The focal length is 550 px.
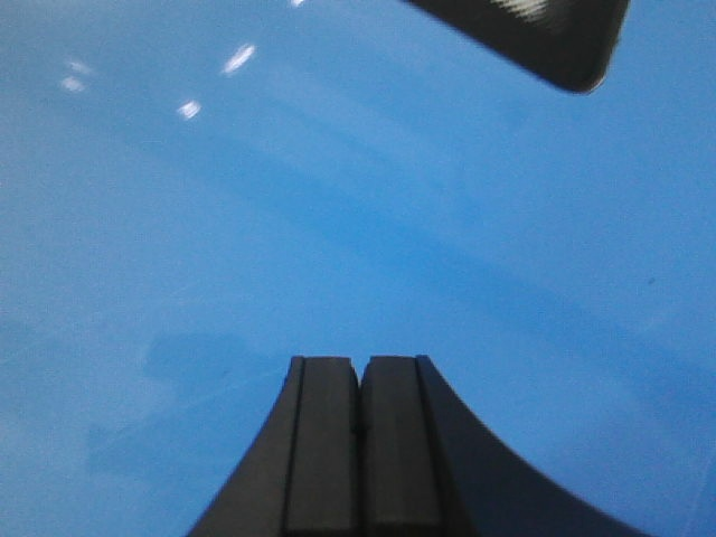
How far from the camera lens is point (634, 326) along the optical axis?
0.237 meters

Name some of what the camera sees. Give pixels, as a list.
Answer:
- blue door [279, 200]

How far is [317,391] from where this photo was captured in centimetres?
9.4

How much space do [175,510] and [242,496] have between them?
167 mm

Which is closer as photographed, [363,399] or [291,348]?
[363,399]

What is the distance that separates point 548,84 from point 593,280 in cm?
8.5

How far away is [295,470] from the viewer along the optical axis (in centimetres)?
7.7

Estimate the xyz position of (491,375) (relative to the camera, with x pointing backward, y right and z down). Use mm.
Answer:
(-230, 56, 52)

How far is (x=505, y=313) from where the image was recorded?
0.228 meters

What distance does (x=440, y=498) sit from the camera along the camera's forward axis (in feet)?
0.234

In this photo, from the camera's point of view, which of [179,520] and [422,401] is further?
[179,520]

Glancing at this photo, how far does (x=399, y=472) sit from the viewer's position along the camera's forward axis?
3.03 inches

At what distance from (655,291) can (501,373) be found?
0.248 feet

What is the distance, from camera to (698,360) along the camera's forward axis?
0.242 m

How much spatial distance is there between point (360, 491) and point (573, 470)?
0.194m

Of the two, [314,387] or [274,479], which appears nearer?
[274,479]

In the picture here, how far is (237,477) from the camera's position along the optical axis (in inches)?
2.99

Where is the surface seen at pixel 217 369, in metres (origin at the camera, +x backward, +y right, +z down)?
(-0.216, -0.054, 0.047)
